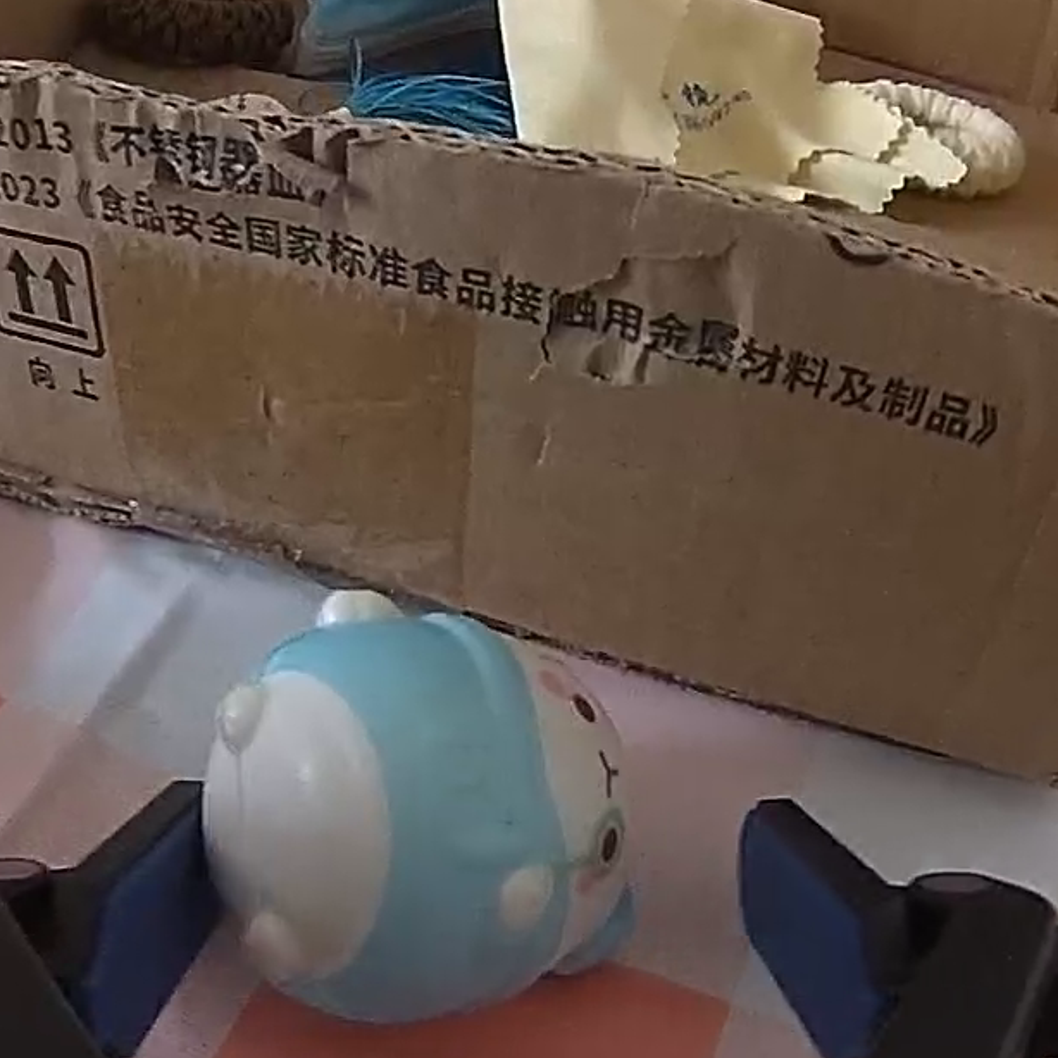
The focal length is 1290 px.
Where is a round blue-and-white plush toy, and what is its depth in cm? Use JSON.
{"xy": [409, 822], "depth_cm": 11.6}
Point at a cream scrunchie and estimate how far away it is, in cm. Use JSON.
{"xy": [960, 138], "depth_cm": 27.2}
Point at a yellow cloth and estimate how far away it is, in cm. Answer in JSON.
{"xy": [648, 64], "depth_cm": 25.7}
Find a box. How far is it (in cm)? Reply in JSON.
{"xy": [533, 441], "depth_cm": 16.3}
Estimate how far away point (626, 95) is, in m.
0.247
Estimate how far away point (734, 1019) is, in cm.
15.1
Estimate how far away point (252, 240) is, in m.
0.157
